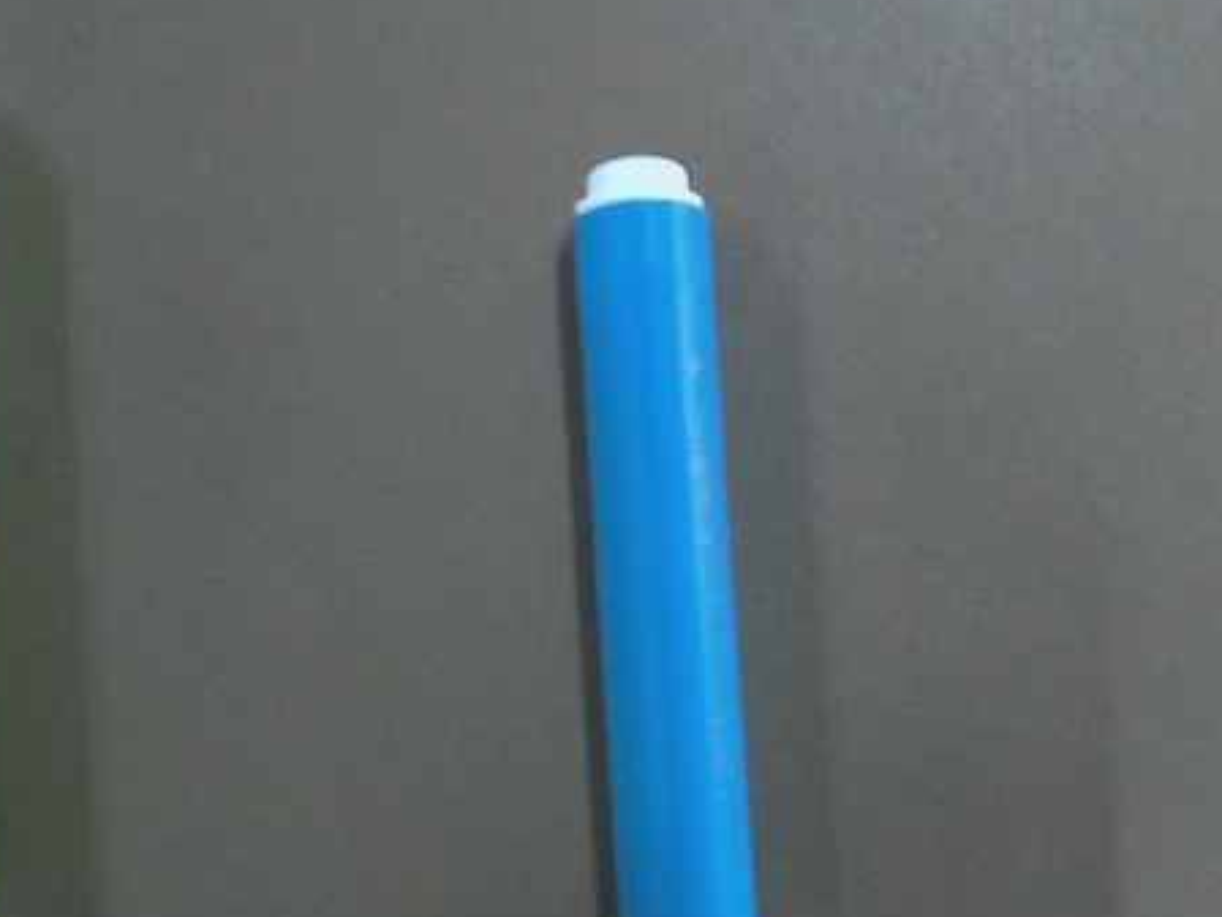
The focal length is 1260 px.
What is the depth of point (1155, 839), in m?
0.151
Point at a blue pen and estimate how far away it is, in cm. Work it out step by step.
Pixel: (646, 289)
Endpoints: (600, 606), (733, 597)
Apparent span = √((733 - 600)² + (606 - 597)²) = 133 px
Actual span ≈ 1.5 cm
Distance = focal length × actual span / apparent span = 1260 × 1.5 / 133 = 14.2 cm
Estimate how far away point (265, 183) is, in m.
0.153
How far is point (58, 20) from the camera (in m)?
0.154
